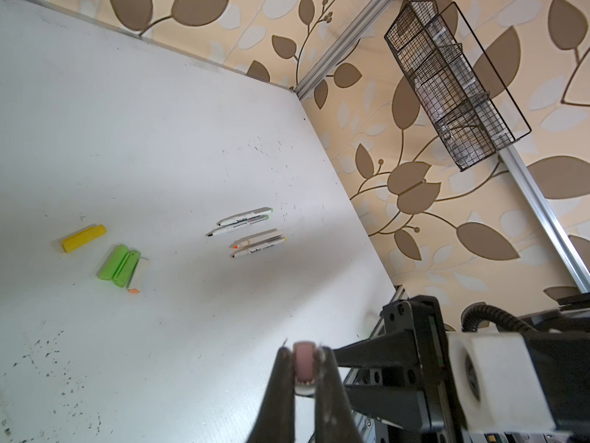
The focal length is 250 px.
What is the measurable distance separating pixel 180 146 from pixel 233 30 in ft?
1.104

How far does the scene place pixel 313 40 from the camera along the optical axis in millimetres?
729

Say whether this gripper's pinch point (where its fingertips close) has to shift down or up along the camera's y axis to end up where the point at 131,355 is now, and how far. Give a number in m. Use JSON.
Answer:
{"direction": "down", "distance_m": 0.086}

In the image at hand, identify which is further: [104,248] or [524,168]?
[524,168]

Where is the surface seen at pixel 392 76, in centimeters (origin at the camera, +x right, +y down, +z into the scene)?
(29.4, -40.5, 72.8)

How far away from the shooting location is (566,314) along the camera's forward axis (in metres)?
0.198

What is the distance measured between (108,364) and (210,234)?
0.623ft

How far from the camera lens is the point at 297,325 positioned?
0.446 m

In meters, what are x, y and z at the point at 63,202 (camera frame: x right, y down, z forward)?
(-0.262, -0.020, 0.291)

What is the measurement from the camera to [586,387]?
82 millimetres

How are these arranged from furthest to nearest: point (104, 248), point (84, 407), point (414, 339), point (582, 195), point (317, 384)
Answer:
point (582, 195), point (104, 248), point (84, 407), point (414, 339), point (317, 384)

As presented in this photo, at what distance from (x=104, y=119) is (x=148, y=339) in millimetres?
292

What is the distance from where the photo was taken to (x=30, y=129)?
29.9 centimetres

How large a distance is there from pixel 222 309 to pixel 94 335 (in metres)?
0.145

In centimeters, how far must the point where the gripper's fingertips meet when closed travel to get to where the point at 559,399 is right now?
9.2

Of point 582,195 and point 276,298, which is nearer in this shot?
point 276,298

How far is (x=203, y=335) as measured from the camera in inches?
13.11

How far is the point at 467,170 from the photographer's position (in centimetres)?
65.6

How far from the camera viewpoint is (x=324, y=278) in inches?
21.67

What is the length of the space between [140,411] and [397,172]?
0.772 meters

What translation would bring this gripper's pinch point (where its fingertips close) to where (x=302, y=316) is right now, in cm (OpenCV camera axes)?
(1.2, 11.5, 36.9)

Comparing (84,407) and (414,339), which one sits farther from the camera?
(84,407)

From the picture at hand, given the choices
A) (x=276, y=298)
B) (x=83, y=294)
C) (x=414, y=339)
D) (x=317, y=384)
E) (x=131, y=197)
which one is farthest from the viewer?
(x=276, y=298)

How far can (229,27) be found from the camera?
22.48 inches

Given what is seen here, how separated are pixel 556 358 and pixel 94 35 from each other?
620mm

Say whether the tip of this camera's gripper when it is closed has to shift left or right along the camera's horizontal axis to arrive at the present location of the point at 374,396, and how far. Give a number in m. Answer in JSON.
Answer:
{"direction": "right", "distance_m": 0.046}

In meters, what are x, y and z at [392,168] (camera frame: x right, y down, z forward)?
(0.314, -0.156, 0.773)
